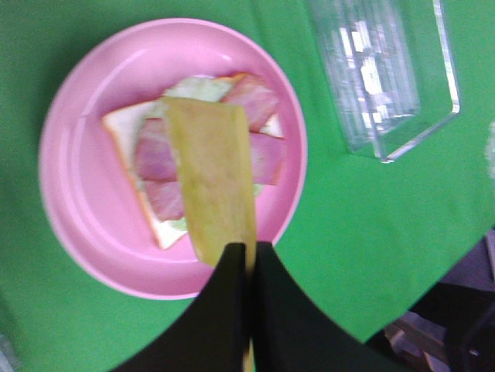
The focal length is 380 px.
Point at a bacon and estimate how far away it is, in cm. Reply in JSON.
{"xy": [250, 93], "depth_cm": 31.0}
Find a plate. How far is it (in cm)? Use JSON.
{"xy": [91, 205], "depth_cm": 27.6}
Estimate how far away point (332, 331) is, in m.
0.071
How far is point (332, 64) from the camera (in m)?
0.389
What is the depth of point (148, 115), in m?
0.273
